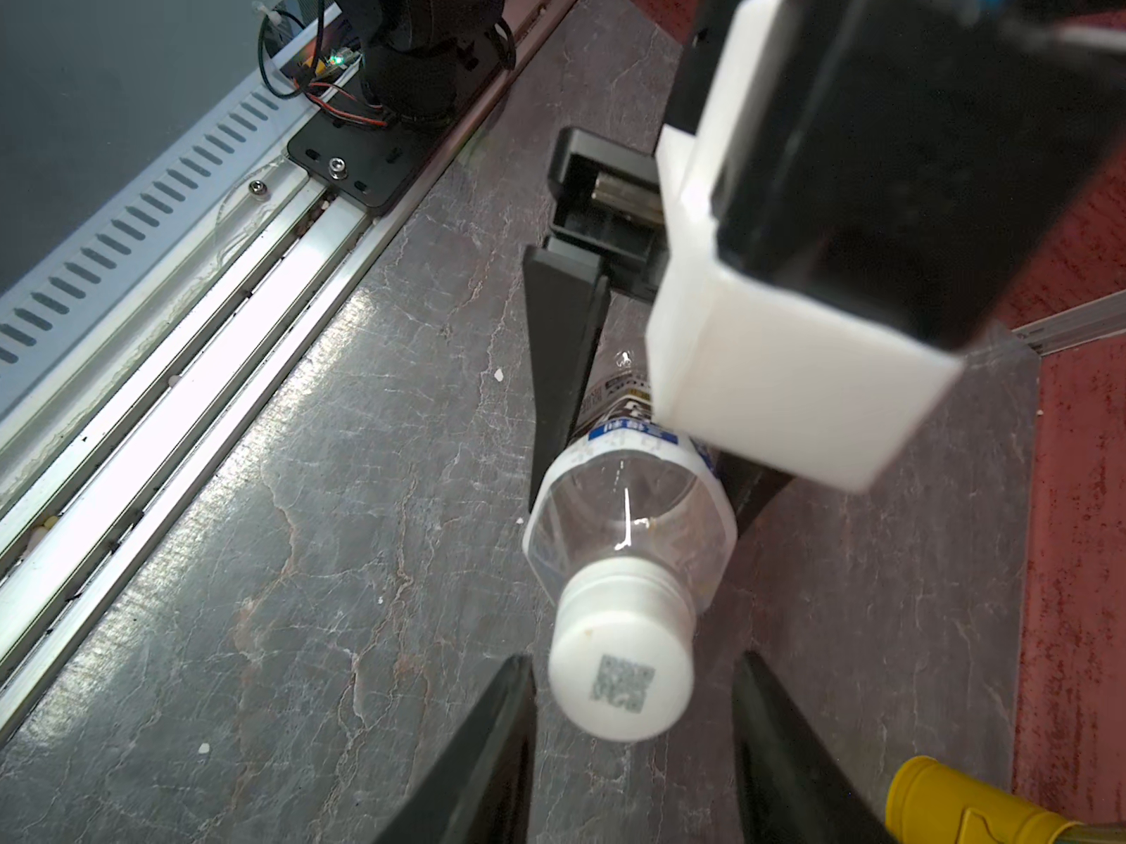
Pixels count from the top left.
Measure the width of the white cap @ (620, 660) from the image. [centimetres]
2.7
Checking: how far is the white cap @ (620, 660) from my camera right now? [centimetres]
8.9
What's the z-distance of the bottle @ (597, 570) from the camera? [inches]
4.0
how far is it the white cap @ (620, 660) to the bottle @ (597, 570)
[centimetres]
1.7
